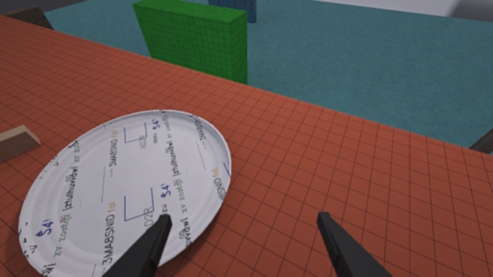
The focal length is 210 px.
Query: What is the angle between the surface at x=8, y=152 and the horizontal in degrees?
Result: around 90 degrees
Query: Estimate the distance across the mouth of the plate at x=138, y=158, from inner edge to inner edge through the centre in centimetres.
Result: around 17.4 cm
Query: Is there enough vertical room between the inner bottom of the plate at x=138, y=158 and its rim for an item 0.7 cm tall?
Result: yep
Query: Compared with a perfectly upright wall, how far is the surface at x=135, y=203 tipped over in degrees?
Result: around 90 degrees
